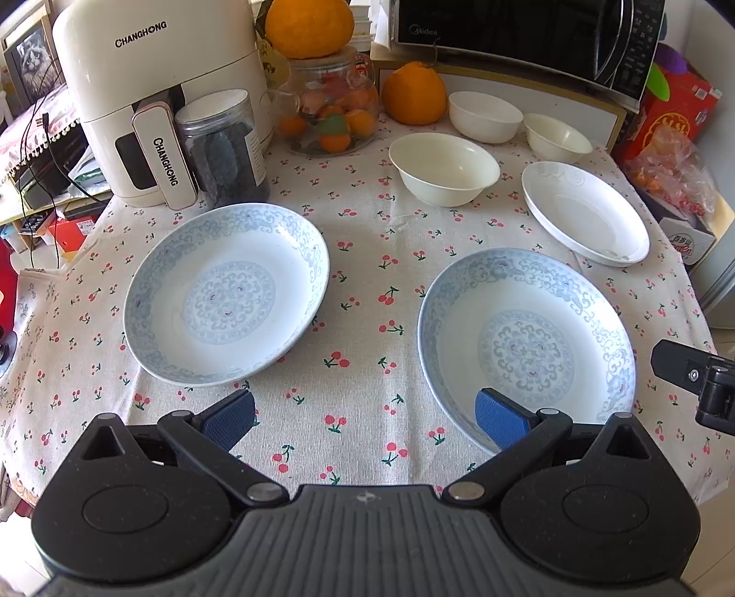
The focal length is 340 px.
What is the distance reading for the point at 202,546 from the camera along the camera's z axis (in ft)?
0.134

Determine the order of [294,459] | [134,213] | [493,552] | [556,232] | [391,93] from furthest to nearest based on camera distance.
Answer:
[391,93] > [134,213] > [556,232] > [294,459] > [493,552]

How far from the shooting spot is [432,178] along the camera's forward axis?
1.195ft

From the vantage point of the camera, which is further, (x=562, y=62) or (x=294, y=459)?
(x=562, y=62)

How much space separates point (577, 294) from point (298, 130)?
36.1 cm

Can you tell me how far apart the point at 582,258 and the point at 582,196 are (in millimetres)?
124

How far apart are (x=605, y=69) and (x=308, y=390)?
63.7cm

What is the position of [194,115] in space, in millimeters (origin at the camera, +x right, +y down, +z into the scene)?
(-152, -176, 242)

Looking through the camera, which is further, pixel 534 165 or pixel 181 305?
pixel 534 165

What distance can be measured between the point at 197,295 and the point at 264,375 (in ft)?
0.326

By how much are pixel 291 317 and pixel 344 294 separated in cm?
4.8

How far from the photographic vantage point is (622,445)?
0.236ft

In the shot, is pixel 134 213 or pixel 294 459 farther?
pixel 134 213

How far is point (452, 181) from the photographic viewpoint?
364 millimetres

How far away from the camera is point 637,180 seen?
549 mm

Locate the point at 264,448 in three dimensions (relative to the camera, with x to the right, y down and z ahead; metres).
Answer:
(-0.065, 0.090, 0.206)

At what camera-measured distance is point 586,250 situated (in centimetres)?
27.5

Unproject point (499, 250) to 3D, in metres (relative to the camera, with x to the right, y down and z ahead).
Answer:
(0.112, -0.051, 0.265)

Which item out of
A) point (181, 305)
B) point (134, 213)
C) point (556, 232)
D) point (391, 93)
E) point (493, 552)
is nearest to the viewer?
point (493, 552)

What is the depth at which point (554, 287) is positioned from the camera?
0.264 m

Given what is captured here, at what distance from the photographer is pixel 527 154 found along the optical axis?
0.421m

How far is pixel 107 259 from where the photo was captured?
12.10 inches

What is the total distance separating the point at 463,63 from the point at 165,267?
54.1cm
